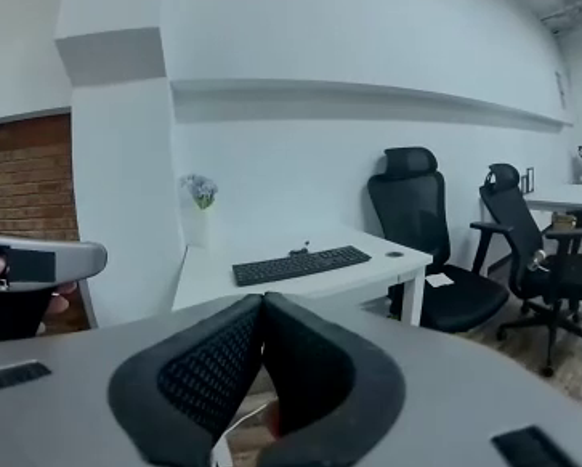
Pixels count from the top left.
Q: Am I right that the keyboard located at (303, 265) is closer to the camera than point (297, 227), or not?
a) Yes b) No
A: a
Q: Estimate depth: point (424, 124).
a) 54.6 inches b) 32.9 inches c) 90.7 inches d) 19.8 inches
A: a
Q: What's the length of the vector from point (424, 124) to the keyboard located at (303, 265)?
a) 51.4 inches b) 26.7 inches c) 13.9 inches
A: a
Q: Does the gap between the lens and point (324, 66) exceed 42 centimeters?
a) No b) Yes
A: b
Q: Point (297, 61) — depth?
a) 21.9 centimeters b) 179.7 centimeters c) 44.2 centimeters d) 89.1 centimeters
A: d
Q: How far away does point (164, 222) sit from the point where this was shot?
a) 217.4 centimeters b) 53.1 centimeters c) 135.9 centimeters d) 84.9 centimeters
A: d
